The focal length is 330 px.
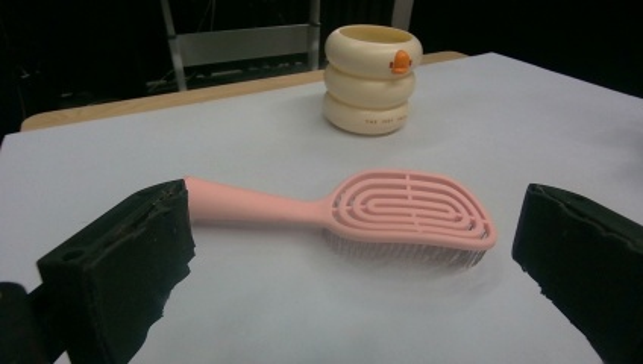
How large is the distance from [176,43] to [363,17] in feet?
3.809

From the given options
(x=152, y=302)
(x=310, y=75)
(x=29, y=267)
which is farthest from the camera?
(x=310, y=75)

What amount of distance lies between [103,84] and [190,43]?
1.479 feet

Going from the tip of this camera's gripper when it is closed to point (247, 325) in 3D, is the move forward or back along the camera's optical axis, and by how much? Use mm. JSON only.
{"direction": "forward", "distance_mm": 75}

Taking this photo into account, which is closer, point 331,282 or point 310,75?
point 331,282

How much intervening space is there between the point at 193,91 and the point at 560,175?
483mm

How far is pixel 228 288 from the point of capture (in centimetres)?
20.7

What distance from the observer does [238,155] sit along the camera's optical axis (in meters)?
0.329

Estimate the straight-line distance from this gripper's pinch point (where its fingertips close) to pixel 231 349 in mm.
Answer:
120

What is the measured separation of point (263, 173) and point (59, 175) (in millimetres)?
179

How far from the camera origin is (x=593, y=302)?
69 mm

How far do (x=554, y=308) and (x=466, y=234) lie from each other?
0.072 metres

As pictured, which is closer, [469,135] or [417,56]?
[417,56]

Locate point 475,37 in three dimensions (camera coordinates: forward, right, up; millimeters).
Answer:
(1114, 523, 495)

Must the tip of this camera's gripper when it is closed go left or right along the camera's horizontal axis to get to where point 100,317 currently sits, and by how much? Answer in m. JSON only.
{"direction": "left", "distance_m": 0.049}

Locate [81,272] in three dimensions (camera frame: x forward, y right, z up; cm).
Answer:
(5.5, -4.1, -1.5)

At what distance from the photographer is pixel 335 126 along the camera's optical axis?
387 mm

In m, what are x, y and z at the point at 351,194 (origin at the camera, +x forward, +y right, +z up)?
(0.240, 0.021, -0.009)

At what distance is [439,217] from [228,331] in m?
0.150

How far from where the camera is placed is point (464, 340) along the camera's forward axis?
18.7cm

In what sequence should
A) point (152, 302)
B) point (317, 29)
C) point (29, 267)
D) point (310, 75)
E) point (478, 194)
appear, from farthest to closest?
point (317, 29) → point (310, 75) → point (478, 194) → point (29, 267) → point (152, 302)

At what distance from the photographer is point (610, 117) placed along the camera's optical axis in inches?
17.58

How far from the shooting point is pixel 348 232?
0.693 ft

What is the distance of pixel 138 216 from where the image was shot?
0.232 ft

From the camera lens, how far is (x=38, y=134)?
0.343 metres

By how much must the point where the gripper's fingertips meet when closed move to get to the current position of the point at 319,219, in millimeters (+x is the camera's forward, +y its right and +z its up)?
(114, -11, -18)
